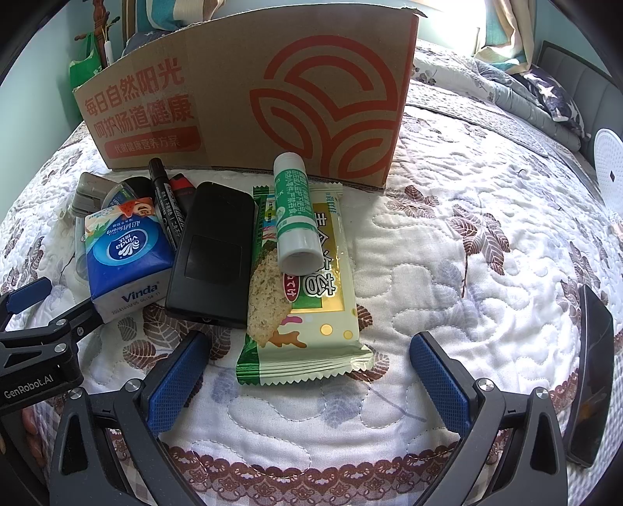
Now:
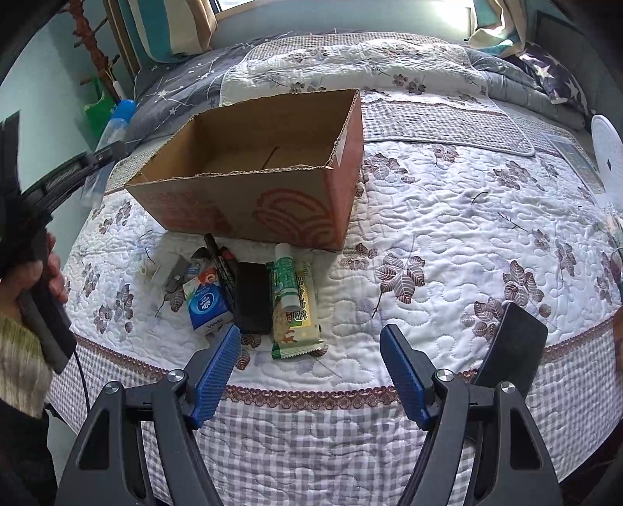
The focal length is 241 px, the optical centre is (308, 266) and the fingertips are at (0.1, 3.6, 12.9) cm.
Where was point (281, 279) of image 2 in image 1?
[282, 202]
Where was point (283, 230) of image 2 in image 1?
[295, 137]
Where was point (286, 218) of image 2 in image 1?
[311, 105]
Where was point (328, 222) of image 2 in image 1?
[388, 117]
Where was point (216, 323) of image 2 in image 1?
[144, 293]
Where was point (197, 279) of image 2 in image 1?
[117, 208]
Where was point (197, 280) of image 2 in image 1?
[118, 210]
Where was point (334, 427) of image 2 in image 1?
out of view
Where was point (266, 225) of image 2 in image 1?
[266, 128]
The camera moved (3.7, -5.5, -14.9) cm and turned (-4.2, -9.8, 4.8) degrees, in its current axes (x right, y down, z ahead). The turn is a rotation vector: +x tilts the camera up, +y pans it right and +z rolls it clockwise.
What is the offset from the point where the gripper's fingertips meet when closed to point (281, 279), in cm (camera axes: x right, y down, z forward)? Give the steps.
Same point in image 1: (282, 202)
Lens distortion: small
Corrected for the turn = (282, 202) rotated by (4.2, 9.8, -4.8) degrees = (317, 184)
Disparity in y = 184 - 279 = -95 px
Pixels from centre = 184 - 266 = -82 px
Depth = (focal length * move down - pixels from centre * move ahead) / disparity = (241 * (-5.5) - (-82) * (-14.9)) / (-95) = (-1325.5 - 1221.8) / (-95) = -2547.3 / (-95) = 26.8 cm
Right of the camera = (x - centre x) * depth / focal length = (281 - 308) * 26.8 / 241 = -3.0 cm
Down from the camera = (y - centre y) * depth / focal length = (279 - 266) * 26.8 / 241 = 1.4 cm
Offset = (right, down, depth) - fingertips = (-3.0, 1.4, 26.8) - (0.1, 3.6, 12.9) = (-3.1, -2.2, 13.9) cm
Is that point where the fingertips would close? no
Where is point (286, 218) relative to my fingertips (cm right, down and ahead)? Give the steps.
Same point in image 1: (311, 105)
Lens distortion: too large to triangulate
Depth by eye ~ 26.4 cm
Right of the camera = (x - centre x) * depth / focal length = (286 - 308) * 26.4 / 241 = -2.4 cm
Down from the camera = (y - centre y) * depth / focal length = (218 - 266) * 26.4 / 241 = -5.3 cm
Offset = (right, down, depth) - fingertips = (-2.4, -5.3, 26.4) - (0.1, 3.6, 12.9) = (-2.5, -8.9, 13.5) cm
Is that point where the fingertips would close? no
